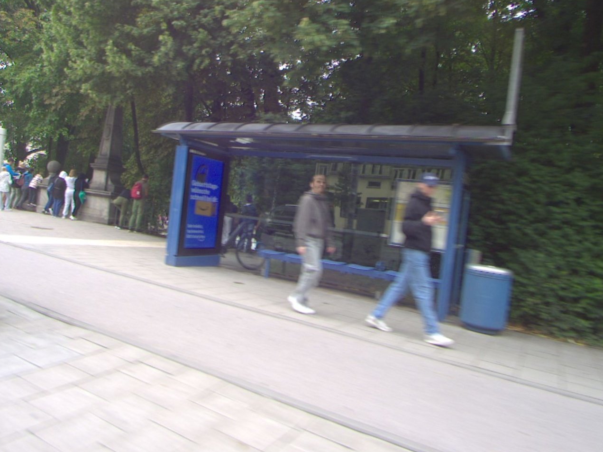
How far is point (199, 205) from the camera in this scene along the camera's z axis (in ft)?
28.4

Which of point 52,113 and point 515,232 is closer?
point 515,232

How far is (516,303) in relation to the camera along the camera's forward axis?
7245 mm

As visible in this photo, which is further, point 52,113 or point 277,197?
point 52,113

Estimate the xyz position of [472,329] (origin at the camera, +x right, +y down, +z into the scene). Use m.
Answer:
(2.22, 1.30, 6.32)

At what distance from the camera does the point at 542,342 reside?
20.7 ft

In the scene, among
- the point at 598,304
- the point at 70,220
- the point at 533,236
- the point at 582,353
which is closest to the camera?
the point at 582,353

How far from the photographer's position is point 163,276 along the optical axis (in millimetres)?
6823

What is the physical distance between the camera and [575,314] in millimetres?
6781

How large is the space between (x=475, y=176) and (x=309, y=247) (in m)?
3.83

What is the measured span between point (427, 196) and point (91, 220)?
13.0 m

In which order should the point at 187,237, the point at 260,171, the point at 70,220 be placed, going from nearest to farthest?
the point at 187,237, the point at 260,171, the point at 70,220

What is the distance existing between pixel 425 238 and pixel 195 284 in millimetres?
3292

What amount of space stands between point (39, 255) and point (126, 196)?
7150 millimetres

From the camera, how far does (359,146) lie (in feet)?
26.7

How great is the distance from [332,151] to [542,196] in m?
3.33

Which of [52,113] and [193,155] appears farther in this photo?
[52,113]

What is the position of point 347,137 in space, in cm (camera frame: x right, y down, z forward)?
(63, -121, 663)

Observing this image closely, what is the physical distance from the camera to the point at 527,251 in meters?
7.32

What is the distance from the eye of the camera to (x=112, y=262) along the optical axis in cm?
747

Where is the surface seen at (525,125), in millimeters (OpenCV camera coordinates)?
(3339, -1461, 7279)

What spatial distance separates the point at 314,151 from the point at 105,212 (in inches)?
364

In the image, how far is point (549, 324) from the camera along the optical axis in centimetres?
698
